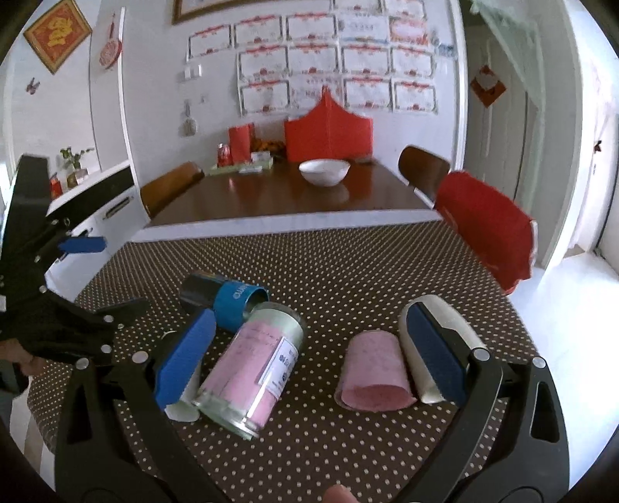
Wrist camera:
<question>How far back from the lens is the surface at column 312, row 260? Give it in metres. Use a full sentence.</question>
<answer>The estimated depth of the surface at column 312, row 260 from the camera is 0.413 metres.</answer>
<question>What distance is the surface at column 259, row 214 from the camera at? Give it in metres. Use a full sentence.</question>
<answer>The surface at column 259, row 214 has a depth from the camera of 0.593 metres.</answer>
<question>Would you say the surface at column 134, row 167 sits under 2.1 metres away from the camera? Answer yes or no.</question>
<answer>Yes.</answer>
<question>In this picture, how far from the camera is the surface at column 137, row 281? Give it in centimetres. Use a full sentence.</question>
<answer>Looking through the camera, the surface at column 137, row 281 is about 37.3 centimetres away.</answer>
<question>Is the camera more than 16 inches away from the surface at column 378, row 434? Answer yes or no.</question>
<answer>No.</answer>
